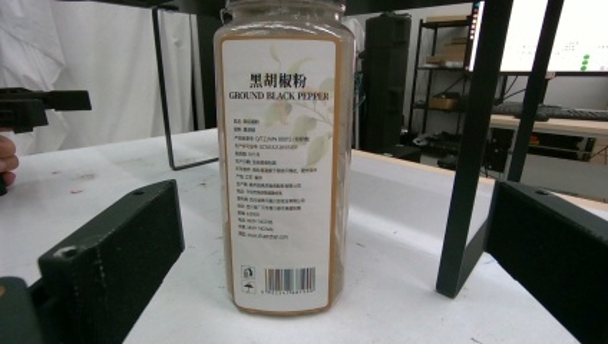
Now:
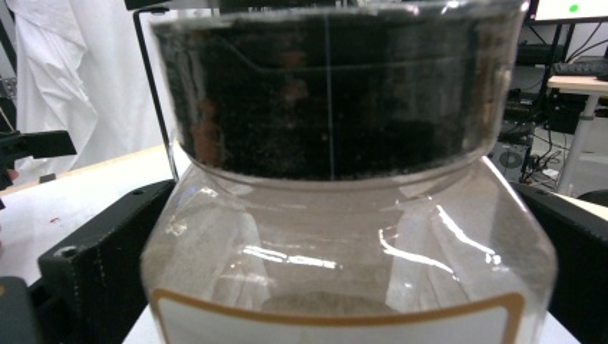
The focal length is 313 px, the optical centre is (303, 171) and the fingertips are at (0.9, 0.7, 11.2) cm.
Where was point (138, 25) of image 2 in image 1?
[156, 22]
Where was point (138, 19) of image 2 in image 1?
[156, 15]
